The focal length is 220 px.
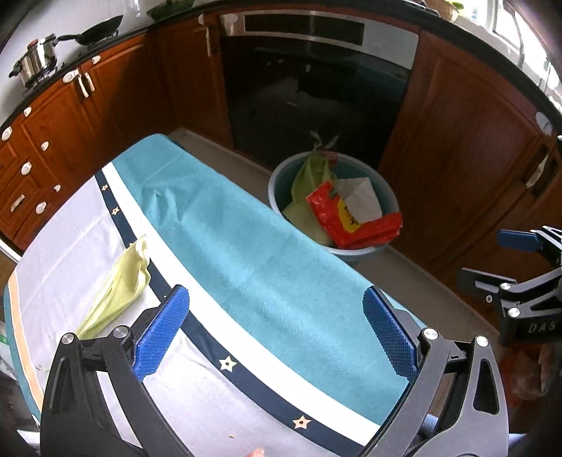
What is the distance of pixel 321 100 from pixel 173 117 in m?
0.951

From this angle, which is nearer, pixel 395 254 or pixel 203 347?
pixel 203 347

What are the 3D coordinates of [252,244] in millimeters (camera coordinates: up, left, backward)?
(-17, 24, -232)

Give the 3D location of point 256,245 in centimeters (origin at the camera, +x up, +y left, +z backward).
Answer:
(-1.8, 1.9, -23.1)

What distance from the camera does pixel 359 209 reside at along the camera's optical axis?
38.0 cm

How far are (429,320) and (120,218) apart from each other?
0.857 m

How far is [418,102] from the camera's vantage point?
316mm

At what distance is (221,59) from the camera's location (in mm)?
570

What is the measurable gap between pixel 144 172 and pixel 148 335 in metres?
0.327

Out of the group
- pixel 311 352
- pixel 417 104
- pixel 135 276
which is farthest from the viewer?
pixel 417 104

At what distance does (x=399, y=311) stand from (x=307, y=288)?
0.130 meters

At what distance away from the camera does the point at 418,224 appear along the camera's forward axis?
531 millimetres

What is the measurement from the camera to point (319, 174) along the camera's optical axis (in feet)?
1.241

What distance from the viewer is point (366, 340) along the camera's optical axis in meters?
0.172

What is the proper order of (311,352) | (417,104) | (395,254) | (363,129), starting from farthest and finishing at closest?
(395,254) → (363,129) → (417,104) → (311,352)

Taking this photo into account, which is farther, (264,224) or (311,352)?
(264,224)

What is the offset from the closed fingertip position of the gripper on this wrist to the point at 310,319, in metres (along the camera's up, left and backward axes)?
(-0.050, -0.034, -0.057)

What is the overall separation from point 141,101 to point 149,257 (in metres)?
1.053

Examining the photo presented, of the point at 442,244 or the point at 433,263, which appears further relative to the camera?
the point at 433,263

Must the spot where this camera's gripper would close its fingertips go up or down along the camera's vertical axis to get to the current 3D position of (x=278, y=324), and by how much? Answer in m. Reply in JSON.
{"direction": "down", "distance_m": 0.054}

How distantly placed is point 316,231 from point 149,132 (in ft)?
3.724

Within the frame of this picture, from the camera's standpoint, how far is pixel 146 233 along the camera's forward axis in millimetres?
239

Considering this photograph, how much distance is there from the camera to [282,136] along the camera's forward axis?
2.251 feet

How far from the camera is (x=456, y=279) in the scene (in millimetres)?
521

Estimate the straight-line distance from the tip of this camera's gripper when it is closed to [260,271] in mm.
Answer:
86

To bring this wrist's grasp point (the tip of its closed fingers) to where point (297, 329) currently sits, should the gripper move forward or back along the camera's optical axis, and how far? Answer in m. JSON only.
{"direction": "forward", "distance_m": 0.052}

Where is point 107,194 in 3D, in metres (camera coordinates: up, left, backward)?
(0.058, 0.285, -0.285)
